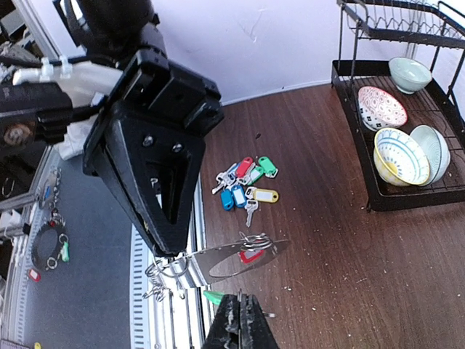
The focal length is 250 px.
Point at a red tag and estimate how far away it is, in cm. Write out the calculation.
Position in the image: (241, 171)
Opposite edges: (237, 177), (250, 157)
Size in pixels = √((250 − 237)² + (177 − 157)²) = 24 px
Real size ≈ 5.0 cm
Depth = focal length × real size / size in pixels = 250 × 5.0 / 24 = 52.1 cm
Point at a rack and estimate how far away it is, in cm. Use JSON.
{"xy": [433, 107], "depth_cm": 47.5}
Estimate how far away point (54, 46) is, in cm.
45.7
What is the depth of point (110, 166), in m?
0.130
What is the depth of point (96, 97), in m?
0.131
